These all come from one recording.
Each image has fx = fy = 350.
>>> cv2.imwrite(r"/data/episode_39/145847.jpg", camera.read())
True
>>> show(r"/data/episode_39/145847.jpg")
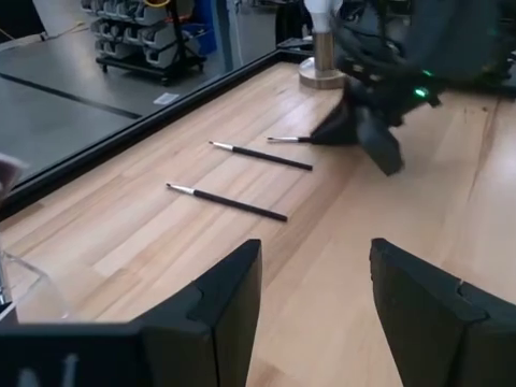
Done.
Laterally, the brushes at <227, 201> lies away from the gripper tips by 6.9 cm to the left.
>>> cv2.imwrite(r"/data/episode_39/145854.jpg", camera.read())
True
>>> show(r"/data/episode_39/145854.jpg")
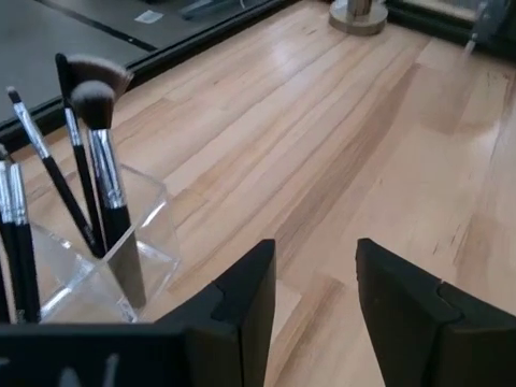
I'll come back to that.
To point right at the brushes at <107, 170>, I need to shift 11.5 cm to the left and 0.0 cm up.
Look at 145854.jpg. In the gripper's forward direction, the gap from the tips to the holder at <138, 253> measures 9.3 cm.
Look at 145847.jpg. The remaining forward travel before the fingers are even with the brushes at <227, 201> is 22.8 cm.
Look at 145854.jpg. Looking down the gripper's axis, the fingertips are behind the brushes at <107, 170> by 10.0 cm.
